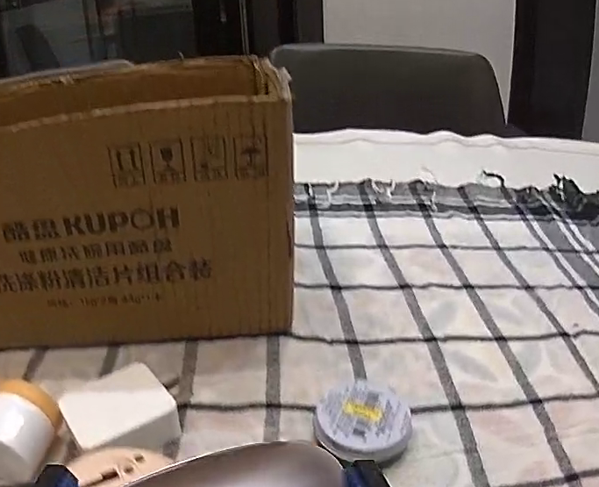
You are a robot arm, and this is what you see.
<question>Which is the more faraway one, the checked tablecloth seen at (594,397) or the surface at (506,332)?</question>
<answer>surface at (506,332)</answer>
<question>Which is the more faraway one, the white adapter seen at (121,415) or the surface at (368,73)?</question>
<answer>surface at (368,73)</answer>
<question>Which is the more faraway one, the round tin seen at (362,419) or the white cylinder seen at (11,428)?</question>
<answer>round tin</answer>
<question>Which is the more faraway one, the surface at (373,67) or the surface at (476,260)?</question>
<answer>surface at (373,67)</answer>
